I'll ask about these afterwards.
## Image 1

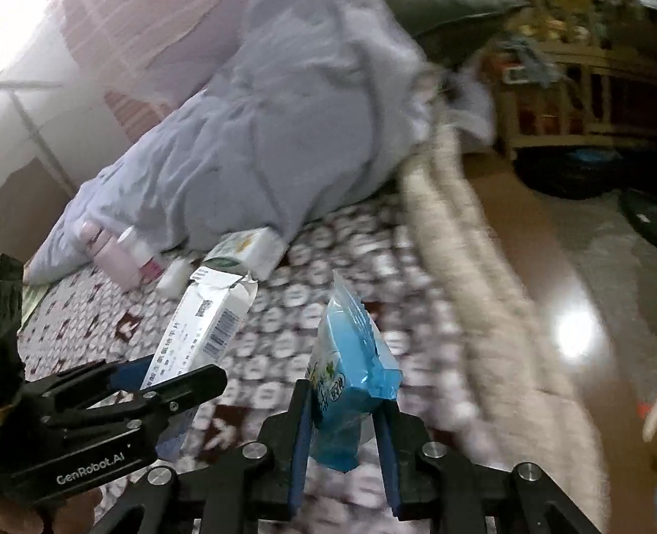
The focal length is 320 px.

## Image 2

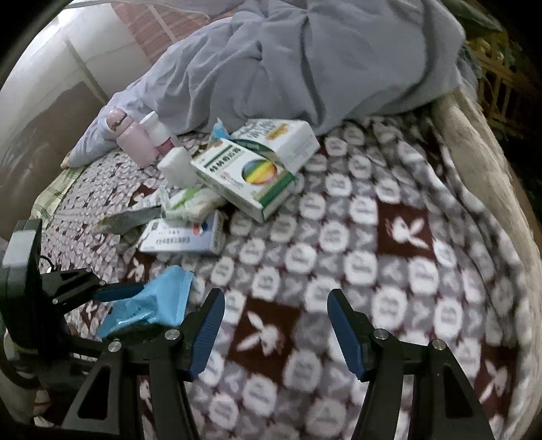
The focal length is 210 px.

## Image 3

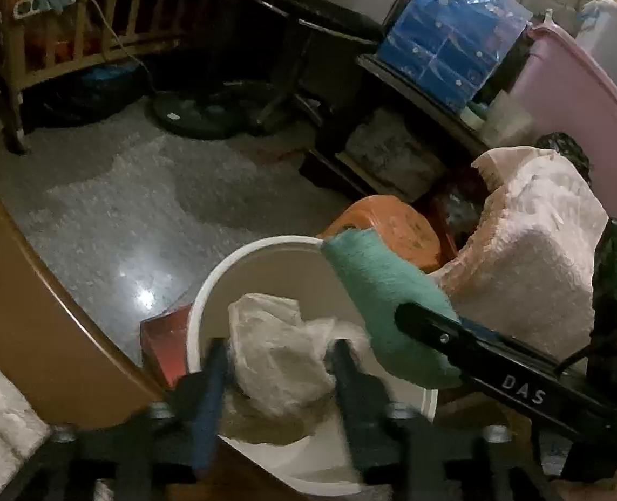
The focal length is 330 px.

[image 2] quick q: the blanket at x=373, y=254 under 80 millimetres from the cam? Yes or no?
No
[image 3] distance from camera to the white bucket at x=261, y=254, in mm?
338 millimetres
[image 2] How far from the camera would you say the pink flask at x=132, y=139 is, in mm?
336 millimetres
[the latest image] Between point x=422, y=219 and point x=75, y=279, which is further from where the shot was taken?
Point x=422, y=219
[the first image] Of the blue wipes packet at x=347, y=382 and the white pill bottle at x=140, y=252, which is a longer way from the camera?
The white pill bottle
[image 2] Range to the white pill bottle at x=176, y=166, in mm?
244 millimetres
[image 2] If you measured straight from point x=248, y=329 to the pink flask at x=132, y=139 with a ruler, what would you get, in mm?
443 millimetres
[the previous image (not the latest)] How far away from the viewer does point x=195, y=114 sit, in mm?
296 millimetres
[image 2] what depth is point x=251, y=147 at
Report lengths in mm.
208 millimetres
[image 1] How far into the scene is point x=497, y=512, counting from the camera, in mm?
53 millimetres
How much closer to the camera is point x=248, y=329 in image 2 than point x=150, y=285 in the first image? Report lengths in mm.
371 millimetres
